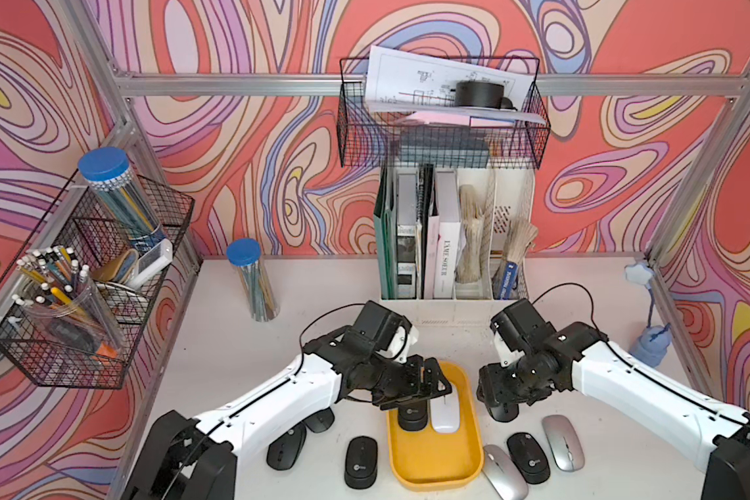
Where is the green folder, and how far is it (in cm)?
(386, 219), 88.3 cm
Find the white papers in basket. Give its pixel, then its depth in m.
(394, 78), 0.869 m
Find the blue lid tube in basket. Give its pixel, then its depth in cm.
(108, 172), 70.6 cm
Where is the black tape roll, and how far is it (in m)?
(468, 94), 0.840 m
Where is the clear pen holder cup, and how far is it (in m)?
(57, 288), 0.581 m
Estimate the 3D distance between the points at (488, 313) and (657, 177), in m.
0.51
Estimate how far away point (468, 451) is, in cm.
90.5
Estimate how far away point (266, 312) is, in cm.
108.4
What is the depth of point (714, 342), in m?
1.04
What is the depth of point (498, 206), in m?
1.15
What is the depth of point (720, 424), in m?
0.47
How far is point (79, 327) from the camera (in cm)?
67.4
